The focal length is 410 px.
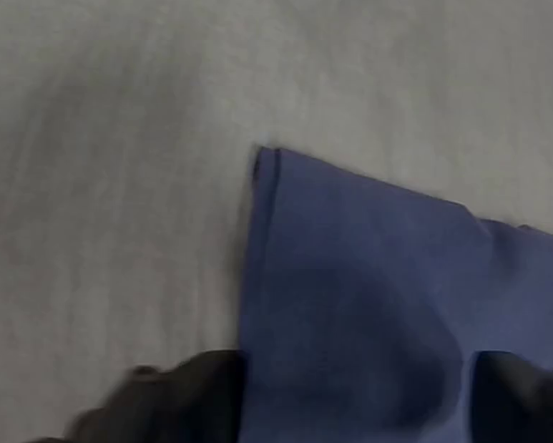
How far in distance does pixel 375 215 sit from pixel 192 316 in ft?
0.24

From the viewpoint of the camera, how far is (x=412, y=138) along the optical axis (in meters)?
0.17

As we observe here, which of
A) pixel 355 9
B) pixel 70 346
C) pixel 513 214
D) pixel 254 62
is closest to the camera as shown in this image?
pixel 70 346

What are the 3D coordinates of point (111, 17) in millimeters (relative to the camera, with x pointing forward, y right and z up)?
(121, -59, 66)

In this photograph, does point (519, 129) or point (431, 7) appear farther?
point (519, 129)

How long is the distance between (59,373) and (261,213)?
0.08m

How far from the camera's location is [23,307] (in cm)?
9.6

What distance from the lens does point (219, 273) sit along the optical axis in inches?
4.81

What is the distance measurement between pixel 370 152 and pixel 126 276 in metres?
0.10

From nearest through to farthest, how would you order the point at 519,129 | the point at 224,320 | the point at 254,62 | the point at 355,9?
the point at 224,320
the point at 254,62
the point at 355,9
the point at 519,129

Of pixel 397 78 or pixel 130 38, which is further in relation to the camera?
pixel 397 78

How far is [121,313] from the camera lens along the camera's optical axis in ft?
0.35

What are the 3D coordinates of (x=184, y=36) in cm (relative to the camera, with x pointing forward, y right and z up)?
(13.2, -3.5, 6.4)

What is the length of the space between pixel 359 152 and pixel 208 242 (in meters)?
0.07

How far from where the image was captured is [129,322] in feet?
0.35

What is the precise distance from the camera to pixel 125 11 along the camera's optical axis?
123 mm

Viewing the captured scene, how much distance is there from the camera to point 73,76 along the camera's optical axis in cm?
11.2

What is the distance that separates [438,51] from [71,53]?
185mm

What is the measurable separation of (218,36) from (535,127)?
0.762ft

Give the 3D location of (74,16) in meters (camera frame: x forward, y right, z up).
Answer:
(0.114, -0.070, 0.064)

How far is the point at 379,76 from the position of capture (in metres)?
0.17

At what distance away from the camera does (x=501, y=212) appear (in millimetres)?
197

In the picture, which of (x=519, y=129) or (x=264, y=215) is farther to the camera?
(x=519, y=129)
